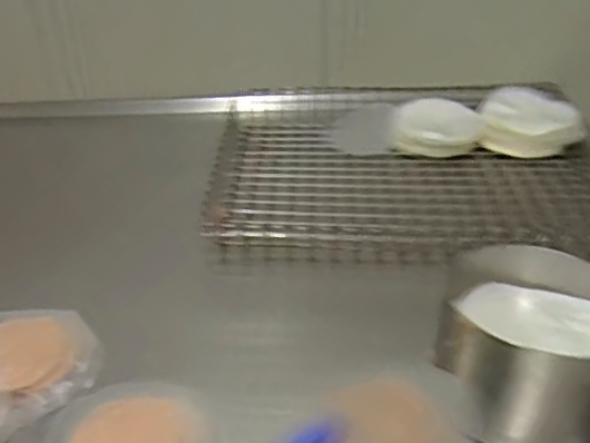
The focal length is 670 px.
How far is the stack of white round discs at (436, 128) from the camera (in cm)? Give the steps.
Opposite edges: (388, 122), (482, 132)
Physical span ~ 13.6 cm
Apparent span = sqrt((482 - 388)**2 + (132 - 122)**2) = 95 px
Depth = focal length * physical span / apparent span = 670 * 13.6 / 95 = 95.9 cm
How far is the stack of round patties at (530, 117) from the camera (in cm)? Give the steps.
Opposite edges: (482, 131), (585, 131)
Physical span ~ 15.0 cm
Apparent span = 585 - 482 = 103 px
Depth = focal length * physical span / apparent span = 670 * 15.0 / 103 = 97.6 cm
